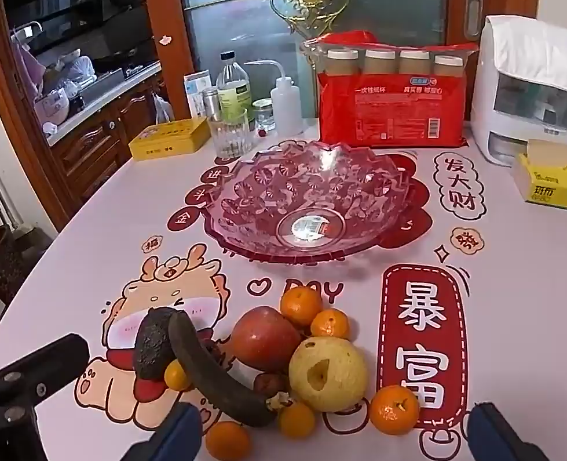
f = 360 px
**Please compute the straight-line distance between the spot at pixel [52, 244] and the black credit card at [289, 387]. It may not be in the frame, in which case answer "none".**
none

**Say how far the spot at pixel [228, 126] is from the pear at [328, 374]. It may not be in the frame, in which case answer "none".**
They're about 21.4 in apart.

**i need the depth for the bowl at [311, 198]
It may not be in the frame, in which case answer "none".**
21.7 in or so.

**How far away does the spot at pixel [483, 153] sit from the point where this was shot?**
The camera is 23.9 in from the spot at pixel [483, 153].

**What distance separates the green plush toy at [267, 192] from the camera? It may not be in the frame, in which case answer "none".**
none

